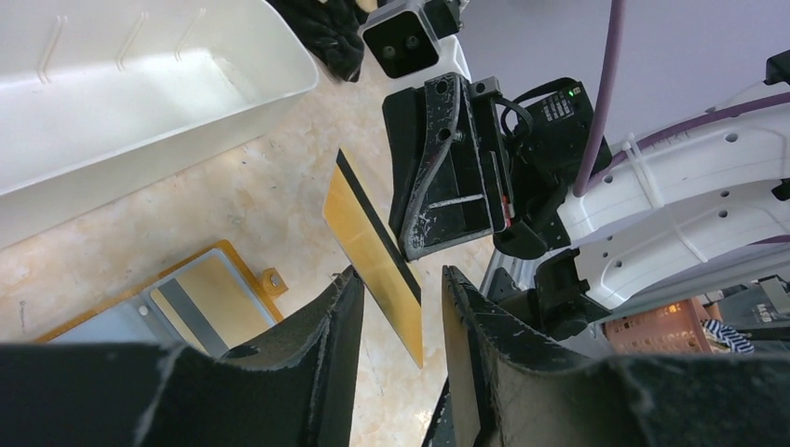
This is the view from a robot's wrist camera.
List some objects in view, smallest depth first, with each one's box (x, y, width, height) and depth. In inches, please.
- white plastic bin: [0, 0, 319, 248]; 11.5 in
- black cloth: [267, 0, 100, 82]; 19.8 in
- orange plastic basket: [604, 298, 108, 56]; 30.7 in

